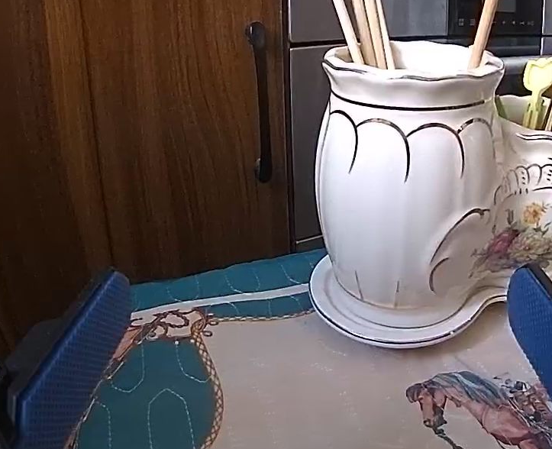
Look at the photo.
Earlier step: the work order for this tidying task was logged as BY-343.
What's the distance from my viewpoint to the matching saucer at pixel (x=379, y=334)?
232 millimetres
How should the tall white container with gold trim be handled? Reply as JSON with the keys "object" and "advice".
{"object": "tall white container with gold trim", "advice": "Grip it gently and keep it upright, as it looks breakable and has sticks standing in it."}
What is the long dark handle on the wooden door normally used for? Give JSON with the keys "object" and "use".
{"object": "dark door handle", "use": "pulling the door open and pushing it closed"}
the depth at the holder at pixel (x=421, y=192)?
188 millimetres
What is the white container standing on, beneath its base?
A quilted cloth with a horse print
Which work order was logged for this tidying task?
The work order was logged as BY-343.
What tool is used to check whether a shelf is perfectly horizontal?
A spirit level
